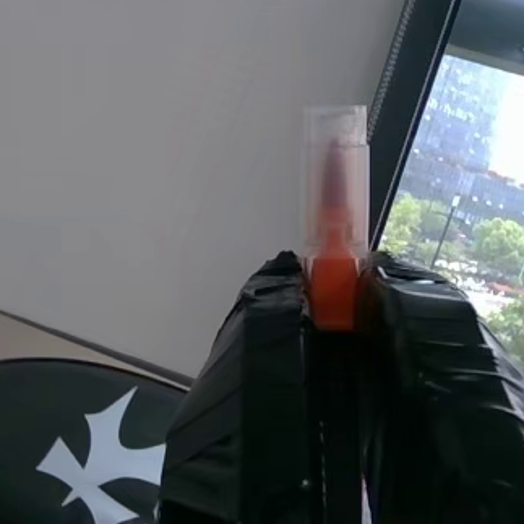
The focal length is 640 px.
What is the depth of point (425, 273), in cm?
8.2
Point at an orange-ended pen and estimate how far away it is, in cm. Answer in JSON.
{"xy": [336, 128], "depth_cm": 9.0}
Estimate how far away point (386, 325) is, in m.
0.074
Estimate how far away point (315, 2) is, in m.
0.592
